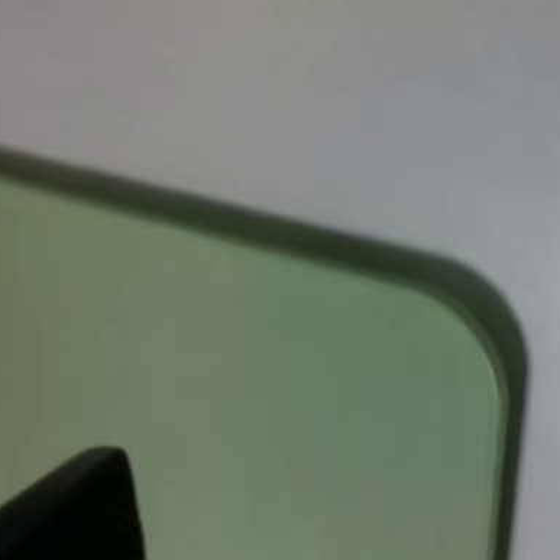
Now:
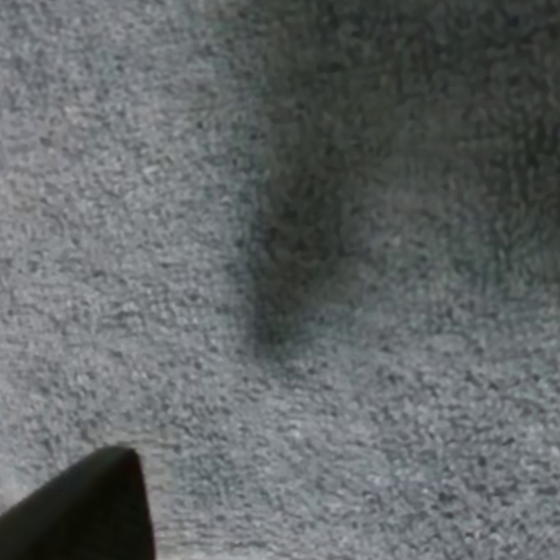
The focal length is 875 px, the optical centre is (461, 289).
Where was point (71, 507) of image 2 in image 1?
on the gripper
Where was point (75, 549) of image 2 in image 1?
on the gripper
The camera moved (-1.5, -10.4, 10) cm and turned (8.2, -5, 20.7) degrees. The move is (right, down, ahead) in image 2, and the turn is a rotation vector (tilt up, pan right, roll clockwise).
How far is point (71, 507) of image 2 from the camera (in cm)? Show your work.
Same point in image 1: it moves with the camera, so can't triangulate
Estimated depth ~ 10.3 cm
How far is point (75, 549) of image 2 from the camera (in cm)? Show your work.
Same point in image 1: it moves with the camera, so can't triangulate
Estimated depth ~ 10.2 cm
